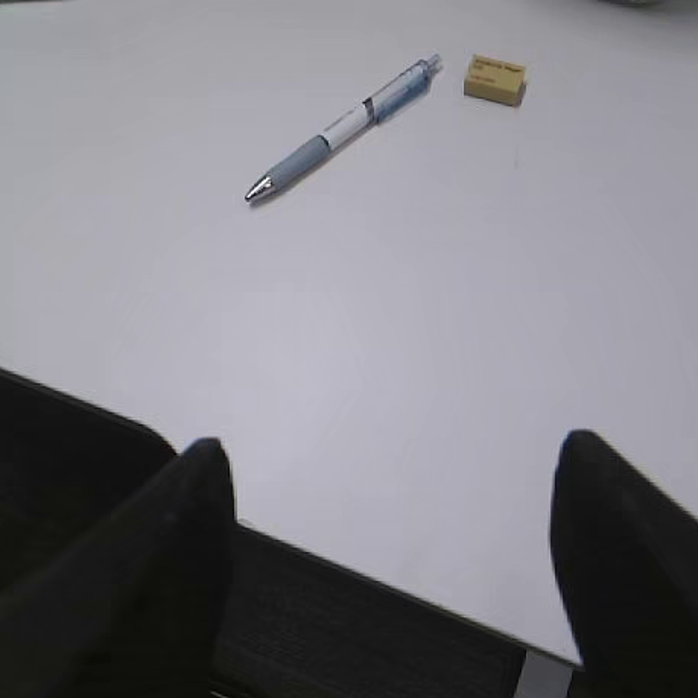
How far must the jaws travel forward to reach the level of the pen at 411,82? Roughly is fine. 35 cm
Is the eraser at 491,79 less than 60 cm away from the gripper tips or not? yes
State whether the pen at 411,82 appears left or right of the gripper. right
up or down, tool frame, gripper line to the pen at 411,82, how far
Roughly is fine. 3 cm up
